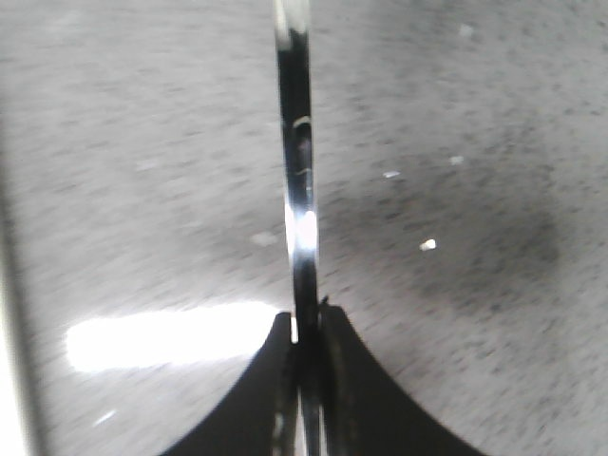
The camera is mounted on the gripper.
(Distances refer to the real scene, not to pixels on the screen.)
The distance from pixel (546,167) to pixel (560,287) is 1.9 inches.
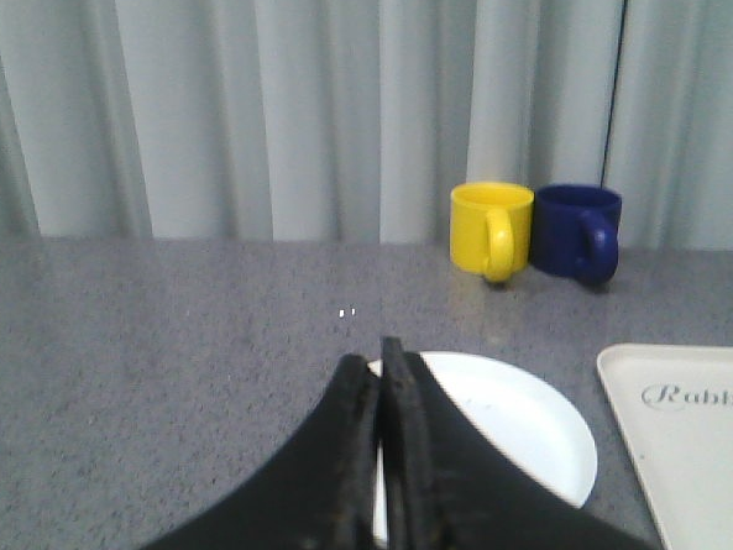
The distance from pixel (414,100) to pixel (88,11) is 15.1 inches.
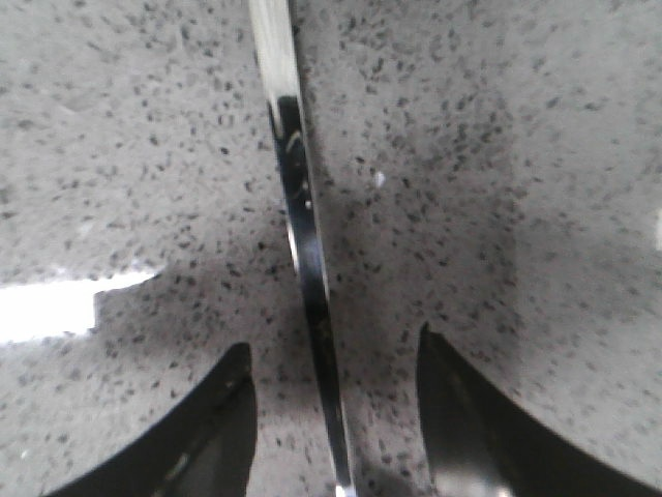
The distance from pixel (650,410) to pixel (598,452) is 0.8 inches.
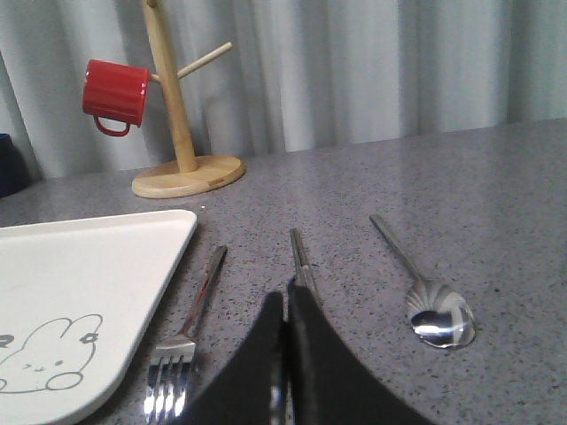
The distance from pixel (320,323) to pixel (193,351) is 6.7 inches.
